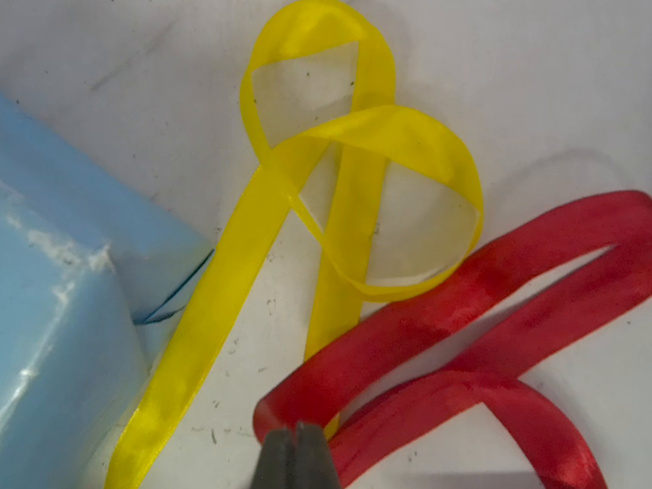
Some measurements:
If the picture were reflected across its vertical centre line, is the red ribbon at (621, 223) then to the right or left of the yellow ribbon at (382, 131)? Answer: left
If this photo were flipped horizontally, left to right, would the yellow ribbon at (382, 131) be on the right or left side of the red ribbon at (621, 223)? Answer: right
